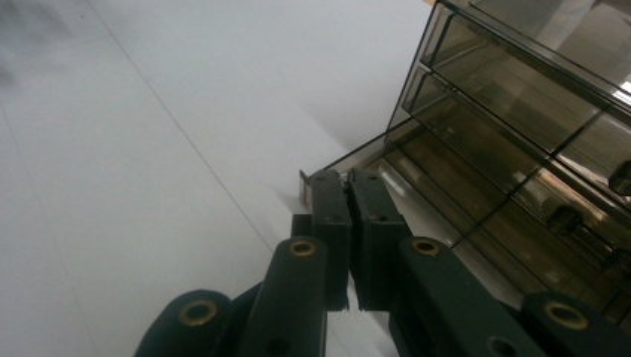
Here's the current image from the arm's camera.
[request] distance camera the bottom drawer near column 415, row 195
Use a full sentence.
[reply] The bottom drawer near column 415, row 195 is at a depth of 0.209 m.
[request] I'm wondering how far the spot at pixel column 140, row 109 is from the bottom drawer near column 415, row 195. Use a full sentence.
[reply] The direct distance between the bottom drawer near column 415, row 195 and the spot at pixel column 140, row 109 works out to 0.205 m.
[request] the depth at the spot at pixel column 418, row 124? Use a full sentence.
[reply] In camera coordinates, the spot at pixel column 418, row 124 has a depth of 0.203 m.
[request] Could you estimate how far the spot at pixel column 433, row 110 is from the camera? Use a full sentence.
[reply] Measured from the camera, the spot at pixel column 433, row 110 is 0.183 m away.
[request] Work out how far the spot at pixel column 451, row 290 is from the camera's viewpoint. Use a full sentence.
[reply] In camera coordinates, the spot at pixel column 451, row 290 has a depth of 0.058 m.
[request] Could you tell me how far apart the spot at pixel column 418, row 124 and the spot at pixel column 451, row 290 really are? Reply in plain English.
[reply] Straight-line distance, the spot at pixel column 418, row 124 to the spot at pixel column 451, row 290: 0.160 m.
